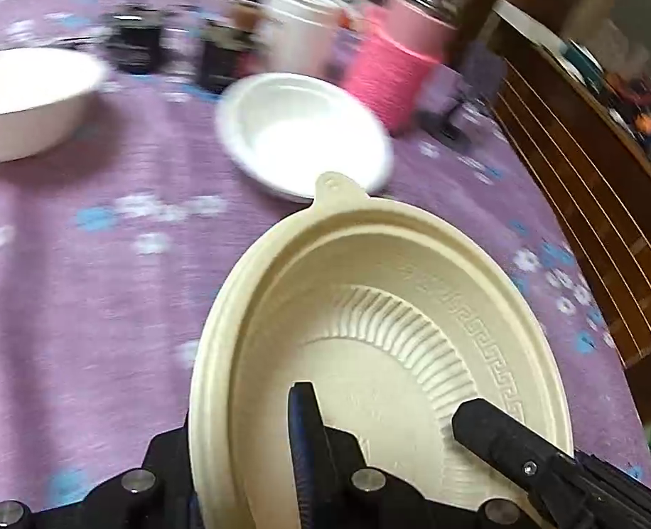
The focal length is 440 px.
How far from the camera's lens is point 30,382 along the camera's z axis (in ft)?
0.58

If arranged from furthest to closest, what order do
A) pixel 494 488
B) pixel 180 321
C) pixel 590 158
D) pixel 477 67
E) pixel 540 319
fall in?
pixel 590 158
pixel 477 67
pixel 540 319
pixel 180 321
pixel 494 488

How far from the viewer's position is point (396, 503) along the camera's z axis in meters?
0.07

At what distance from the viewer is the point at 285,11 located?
15.04 inches

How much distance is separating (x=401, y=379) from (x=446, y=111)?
0.45 meters

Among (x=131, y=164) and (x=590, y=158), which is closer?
(x=131, y=164)

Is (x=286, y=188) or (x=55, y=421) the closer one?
(x=55, y=421)

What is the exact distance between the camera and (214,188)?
312mm

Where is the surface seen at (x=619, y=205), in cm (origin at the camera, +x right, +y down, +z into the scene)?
(69.8, -14.1, 85.2)

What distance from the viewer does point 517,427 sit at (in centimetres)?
14.1

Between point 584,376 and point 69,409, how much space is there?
40.6 cm

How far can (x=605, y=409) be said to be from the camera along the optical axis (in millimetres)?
336

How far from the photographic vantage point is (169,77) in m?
0.38

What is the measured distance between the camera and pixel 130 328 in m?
0.22

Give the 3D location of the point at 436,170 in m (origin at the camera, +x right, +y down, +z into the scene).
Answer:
(0.120, -0.100, 0.451)

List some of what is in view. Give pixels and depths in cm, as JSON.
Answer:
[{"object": "purple worktop", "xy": [30, 286], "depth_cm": 20.7}, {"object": "cream plate", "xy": [399, 315], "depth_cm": 16.8}]

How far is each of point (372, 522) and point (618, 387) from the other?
16.25 inches

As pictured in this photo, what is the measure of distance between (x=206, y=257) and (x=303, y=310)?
0.491 ft
